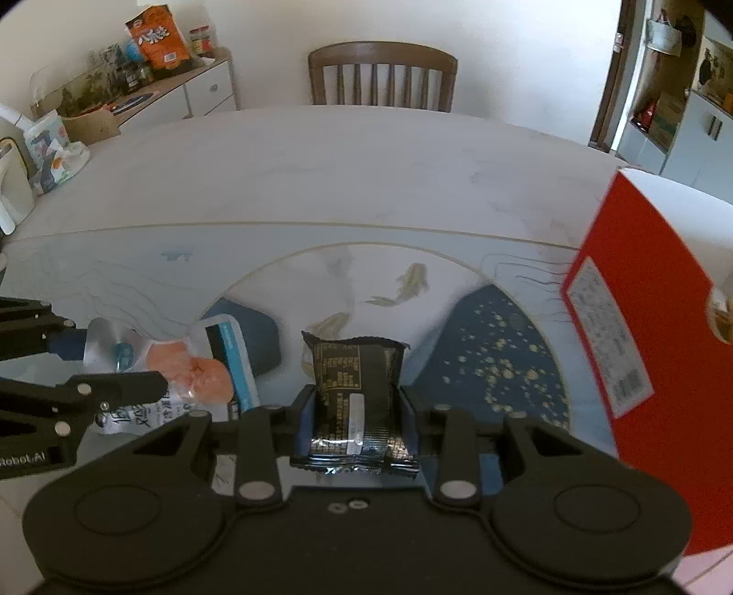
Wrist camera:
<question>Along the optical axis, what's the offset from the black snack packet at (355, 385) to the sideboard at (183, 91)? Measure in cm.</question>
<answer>50.1</answer>
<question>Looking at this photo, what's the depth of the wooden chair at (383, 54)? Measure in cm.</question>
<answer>76.0</answer>
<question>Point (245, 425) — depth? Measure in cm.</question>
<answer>8.1</answer>
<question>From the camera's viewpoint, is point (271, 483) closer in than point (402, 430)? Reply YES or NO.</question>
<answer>YES</answer>
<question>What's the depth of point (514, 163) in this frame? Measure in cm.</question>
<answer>33.8</answer>
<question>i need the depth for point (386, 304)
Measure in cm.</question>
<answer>21.3</answer>
